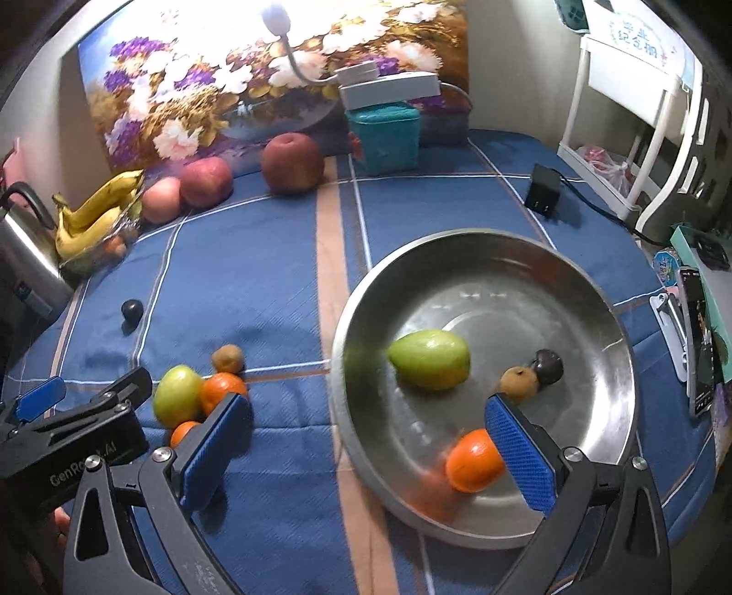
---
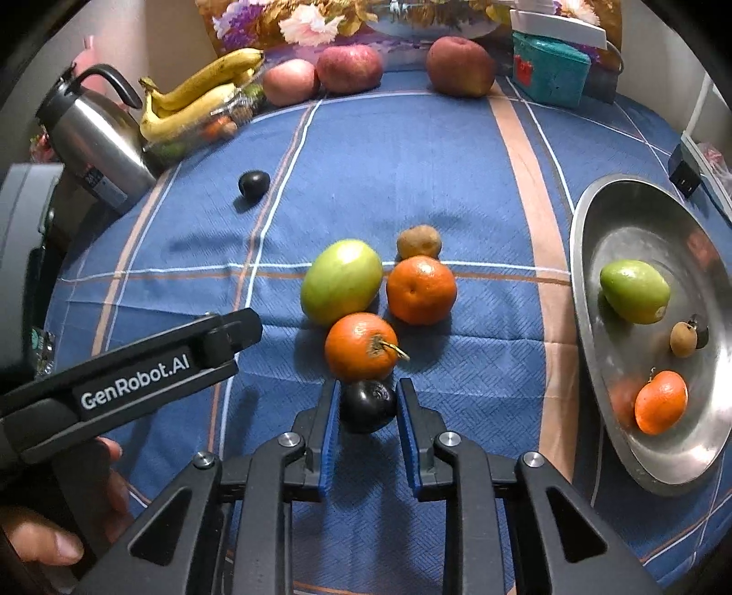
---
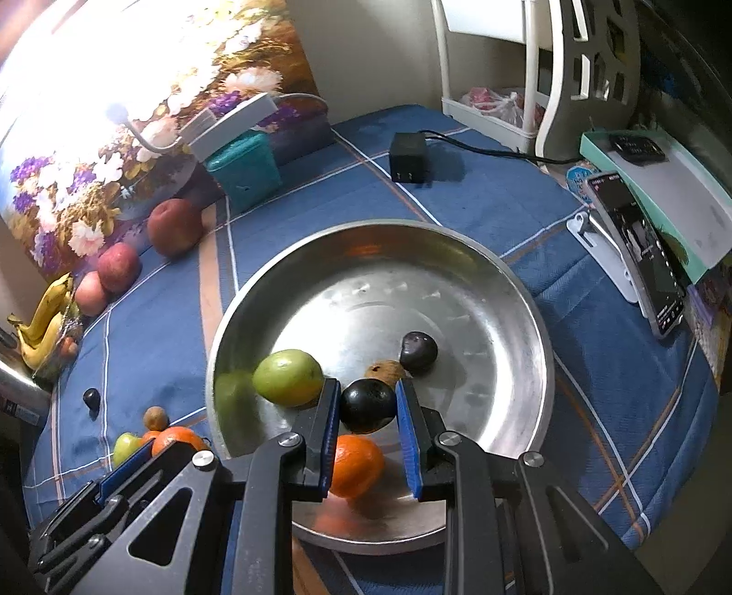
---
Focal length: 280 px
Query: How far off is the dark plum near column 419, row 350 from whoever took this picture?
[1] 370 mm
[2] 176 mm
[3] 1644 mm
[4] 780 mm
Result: [2] 176 mm
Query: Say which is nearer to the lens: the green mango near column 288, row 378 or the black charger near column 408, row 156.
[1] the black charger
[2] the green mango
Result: [2] the green mango
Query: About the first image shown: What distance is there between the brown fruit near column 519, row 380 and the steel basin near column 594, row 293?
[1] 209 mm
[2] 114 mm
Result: [2] 114 mm
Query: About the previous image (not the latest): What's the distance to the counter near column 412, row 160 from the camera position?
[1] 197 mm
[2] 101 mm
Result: [1] 197 mm
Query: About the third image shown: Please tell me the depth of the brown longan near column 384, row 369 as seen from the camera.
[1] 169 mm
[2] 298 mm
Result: [1] 169 mm
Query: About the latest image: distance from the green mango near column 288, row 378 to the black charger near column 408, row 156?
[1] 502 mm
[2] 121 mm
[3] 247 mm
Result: [3] 247 mm
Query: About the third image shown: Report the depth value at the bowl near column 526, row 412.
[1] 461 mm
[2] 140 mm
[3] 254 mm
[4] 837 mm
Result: [2] 140 mm
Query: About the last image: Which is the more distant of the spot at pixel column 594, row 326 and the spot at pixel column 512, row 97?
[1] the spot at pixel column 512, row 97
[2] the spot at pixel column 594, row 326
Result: [1] the spot at pixel column 512, row 97
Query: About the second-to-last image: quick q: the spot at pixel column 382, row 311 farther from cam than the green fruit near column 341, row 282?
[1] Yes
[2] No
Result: [1] Yes
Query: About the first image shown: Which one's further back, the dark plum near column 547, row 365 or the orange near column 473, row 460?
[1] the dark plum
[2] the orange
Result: [1] the dark plum
